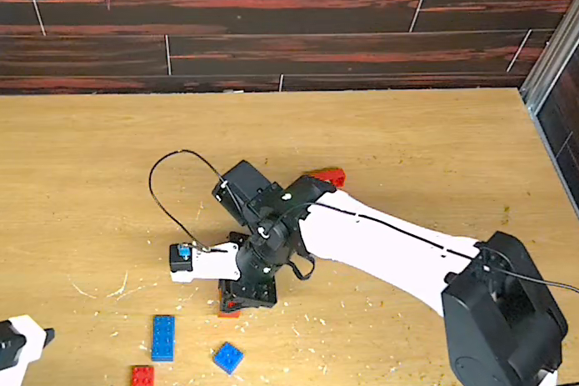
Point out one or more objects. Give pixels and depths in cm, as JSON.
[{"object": "small blue lego brick", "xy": [229, 356], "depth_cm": 88.4}, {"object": "long blue lego brick", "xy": [162, 344], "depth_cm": 89.5}]
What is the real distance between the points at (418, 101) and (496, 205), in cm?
26.8
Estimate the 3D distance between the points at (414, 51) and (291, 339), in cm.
60.5
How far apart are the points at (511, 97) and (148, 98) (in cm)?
73.4
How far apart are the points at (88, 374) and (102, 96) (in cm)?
57.0
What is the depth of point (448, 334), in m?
0.53
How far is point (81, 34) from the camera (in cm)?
112.6
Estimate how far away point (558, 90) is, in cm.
119.2
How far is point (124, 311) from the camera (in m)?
0.95
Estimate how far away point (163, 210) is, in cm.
80.9
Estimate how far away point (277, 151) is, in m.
1.16
